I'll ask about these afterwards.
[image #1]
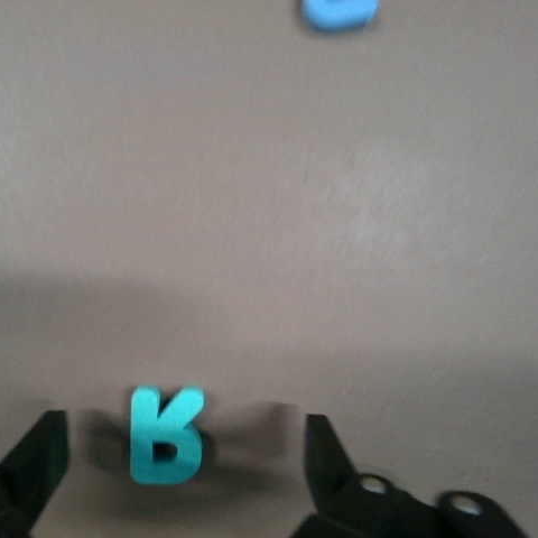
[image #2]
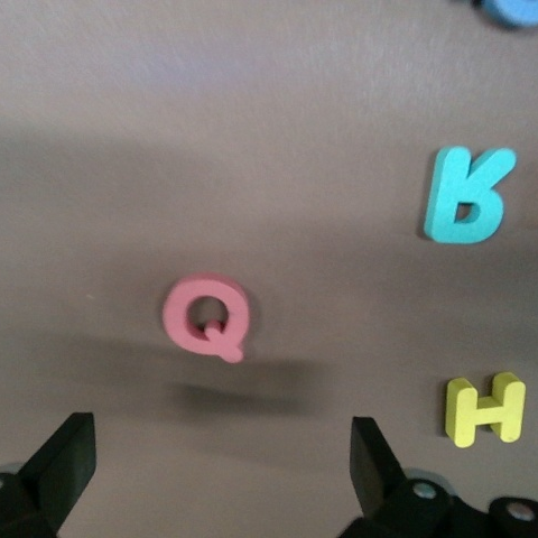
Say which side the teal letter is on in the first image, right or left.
left
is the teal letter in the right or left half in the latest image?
right
